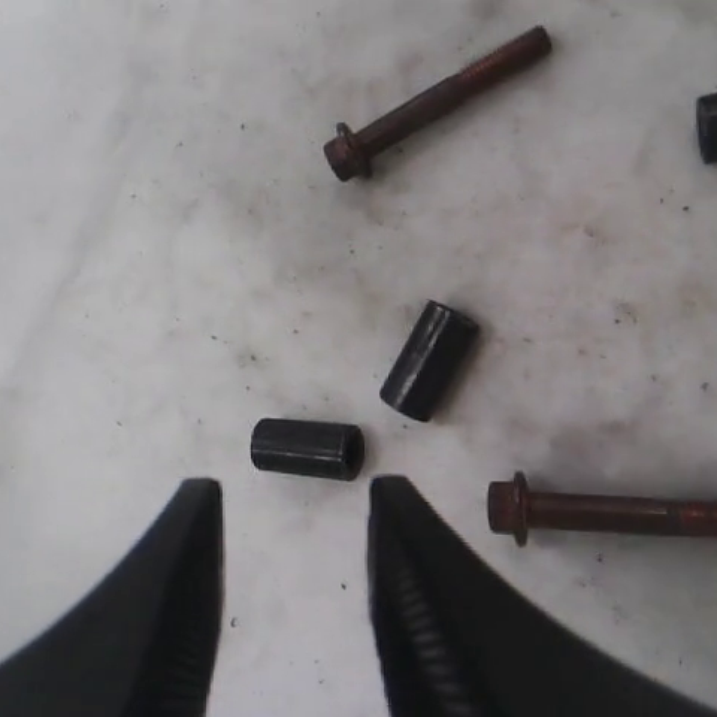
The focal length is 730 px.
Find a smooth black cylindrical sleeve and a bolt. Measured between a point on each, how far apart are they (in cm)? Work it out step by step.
Smooth black cylindrical sleeve: pixel (314, 448), depth ~ 22.7 cm
Bolt: pixel (350, 153), depth ~ 23.0 cm
Gap across the image ~ 9.4 cm
Depth gap = 23.0 - 22.7 = 0.3 cm
Total distance = sqrt(gap across the image**2 + depth gap**2) = sqrt(9.4**2 + 0.3**2) = 9.4 cm
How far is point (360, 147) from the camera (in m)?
0.233
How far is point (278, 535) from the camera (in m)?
0.249
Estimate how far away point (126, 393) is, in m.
0.284
